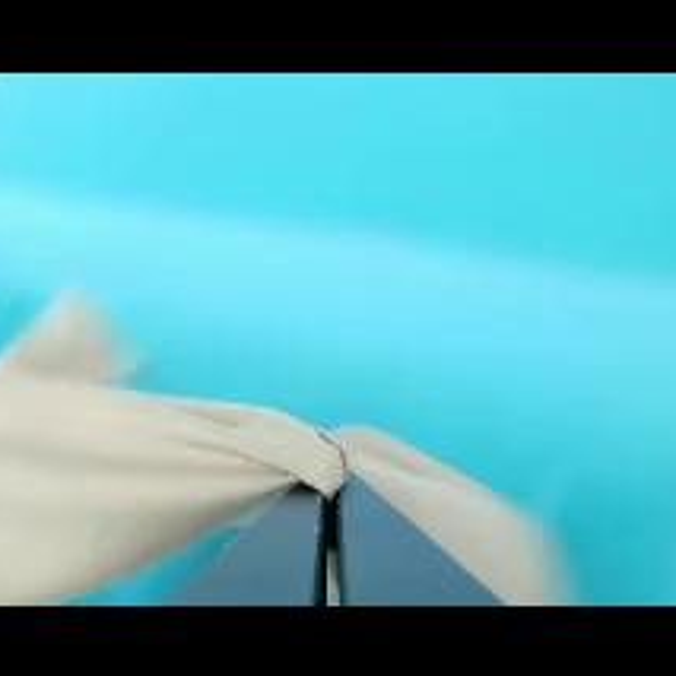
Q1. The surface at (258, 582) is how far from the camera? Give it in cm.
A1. 10.8 cm

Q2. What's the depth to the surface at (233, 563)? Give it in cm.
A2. 11.4 cm

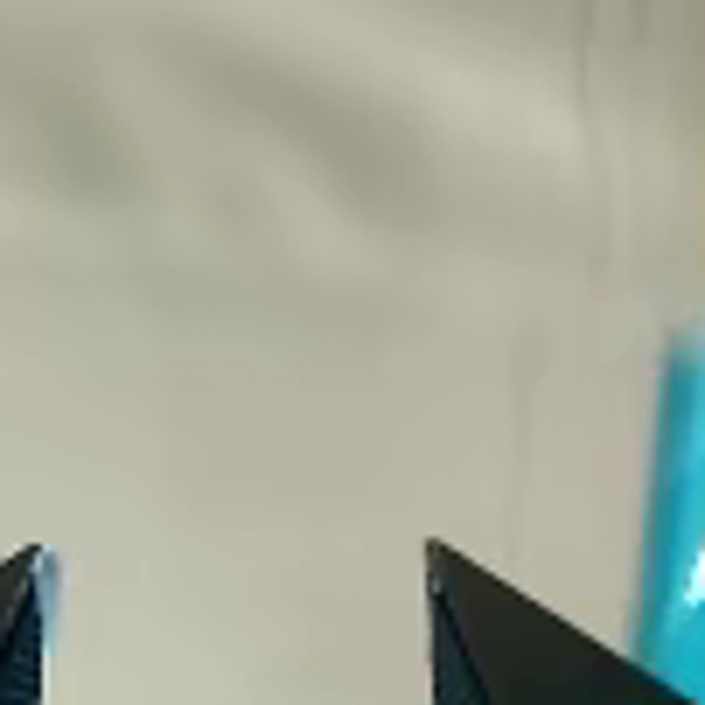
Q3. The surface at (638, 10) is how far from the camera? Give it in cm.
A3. 25.9 cm

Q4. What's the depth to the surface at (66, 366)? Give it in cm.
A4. 31.0 cm

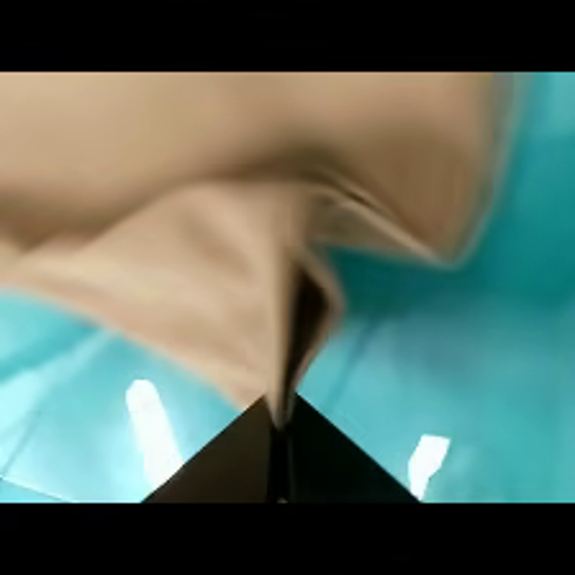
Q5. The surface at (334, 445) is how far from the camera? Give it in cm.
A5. 12.9 cm

